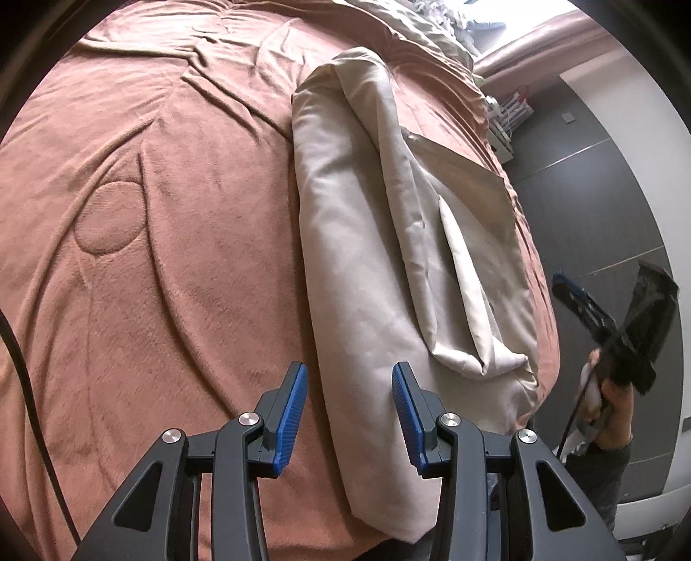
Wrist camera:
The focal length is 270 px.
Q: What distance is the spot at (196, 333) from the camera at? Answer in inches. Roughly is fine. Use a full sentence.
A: The depth of the spot at (196, 333) is 5 inches.
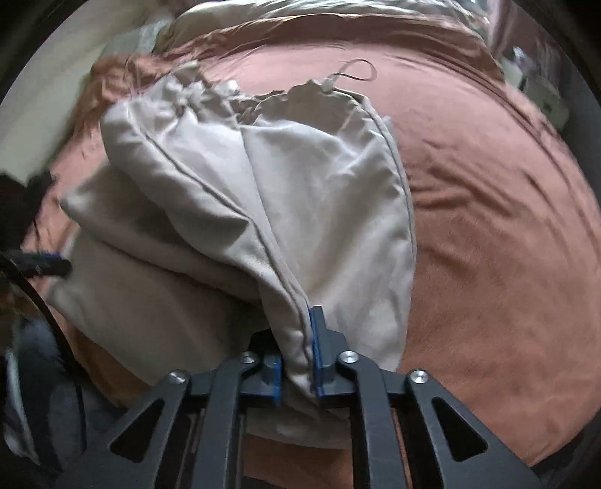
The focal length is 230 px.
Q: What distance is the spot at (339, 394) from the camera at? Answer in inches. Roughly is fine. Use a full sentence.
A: The depth of the spot at (339, 394) is 3 inches.
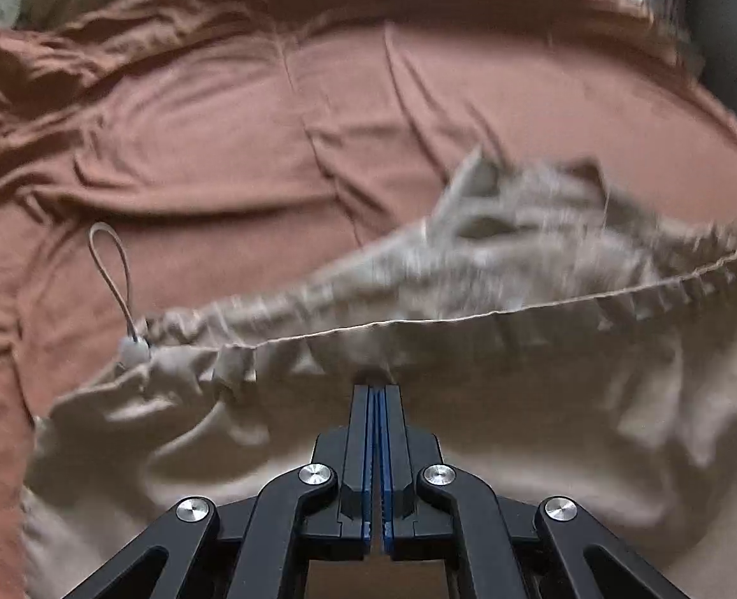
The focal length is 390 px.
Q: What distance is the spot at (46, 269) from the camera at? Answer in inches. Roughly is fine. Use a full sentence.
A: The depth of the spot at (46, 269) is 9 inches.
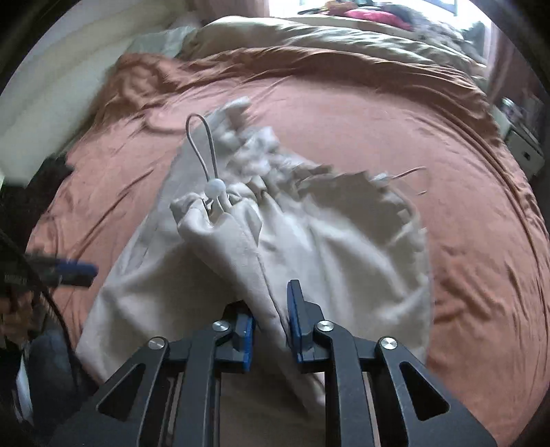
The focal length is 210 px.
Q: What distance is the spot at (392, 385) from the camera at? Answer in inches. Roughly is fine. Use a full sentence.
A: The depth of the spot at (392, 385) is 2 inches.
